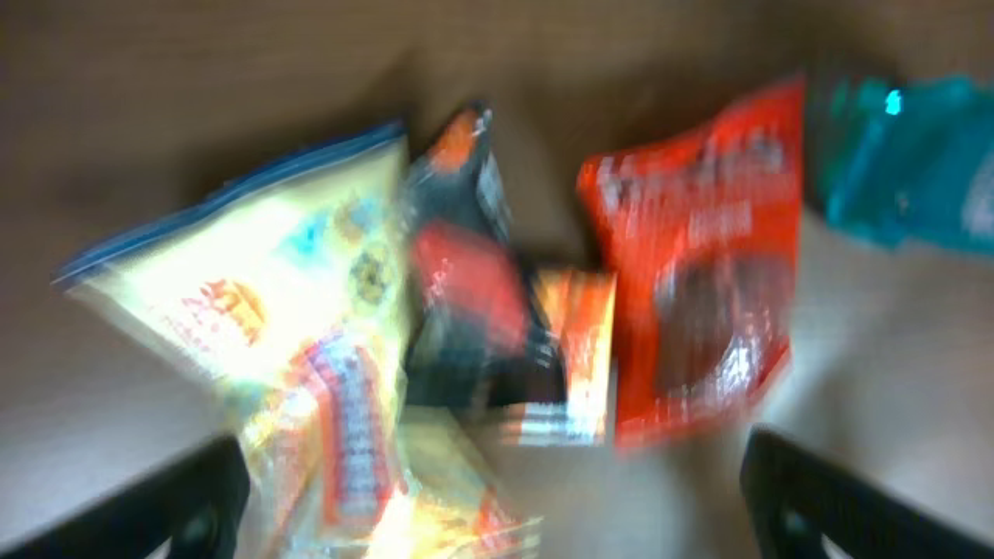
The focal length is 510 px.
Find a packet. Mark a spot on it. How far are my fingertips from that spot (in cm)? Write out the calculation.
Where the fingertips would meet: pixel (494, 459), depth ≈ 9.5 cm
Packet: pixel (691, 199), depth ≈ 21.4 cm
Ahead = object depth − fingertip depth = 21.4 − 9.5 = 11.9 cm
Right of the fingertips ≈ 8.3 cm
Down from the fingertips ≈ -6.8 cm
Distance = √(ahead² + right² + down²) = √(11.9² + 8.3² + (-6.8)²) = 16.0 cm
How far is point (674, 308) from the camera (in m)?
0.235
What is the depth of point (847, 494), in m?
0.070
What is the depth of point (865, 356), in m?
0.284
